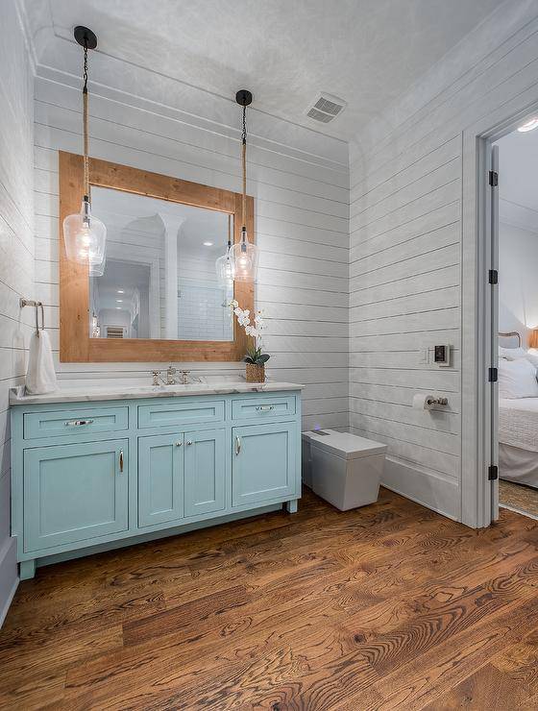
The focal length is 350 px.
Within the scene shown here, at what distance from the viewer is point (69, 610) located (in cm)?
152

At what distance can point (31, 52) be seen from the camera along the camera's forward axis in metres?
2.06

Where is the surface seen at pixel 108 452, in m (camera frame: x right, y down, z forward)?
(-0.87, 0.52, 1.88)

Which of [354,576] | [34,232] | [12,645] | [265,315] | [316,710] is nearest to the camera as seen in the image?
[316,710]

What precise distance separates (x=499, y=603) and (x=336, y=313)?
2324 millimetres

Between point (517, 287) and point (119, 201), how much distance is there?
16.2 feet

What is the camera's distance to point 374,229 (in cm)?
304

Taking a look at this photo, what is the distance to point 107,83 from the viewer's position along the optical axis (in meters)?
2.37

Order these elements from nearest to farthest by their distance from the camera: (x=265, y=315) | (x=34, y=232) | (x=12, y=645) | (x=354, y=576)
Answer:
(x=12, y=645) → (x=354, y=576) → (x=34, y=232) → (x=265, y=315)

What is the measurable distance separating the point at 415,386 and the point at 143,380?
2.00 meters

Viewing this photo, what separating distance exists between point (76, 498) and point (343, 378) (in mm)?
2323

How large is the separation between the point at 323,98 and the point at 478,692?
3.34 metres

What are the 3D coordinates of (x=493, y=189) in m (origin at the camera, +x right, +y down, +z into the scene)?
(1.42, -1.05, 2.21)

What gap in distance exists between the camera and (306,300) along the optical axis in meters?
3.13

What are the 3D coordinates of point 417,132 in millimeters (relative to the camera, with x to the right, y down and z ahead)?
(1095, -1648, 2582)

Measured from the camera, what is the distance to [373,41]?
7.02 ft

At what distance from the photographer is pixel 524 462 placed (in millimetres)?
2854

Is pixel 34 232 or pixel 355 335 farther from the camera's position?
pixel 355 335

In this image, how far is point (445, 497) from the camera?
239 centimetres

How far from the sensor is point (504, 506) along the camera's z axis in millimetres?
2479

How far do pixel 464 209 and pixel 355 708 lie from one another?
2.53m

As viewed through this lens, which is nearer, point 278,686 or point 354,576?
point 278,686

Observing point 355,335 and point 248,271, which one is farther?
point 355,335
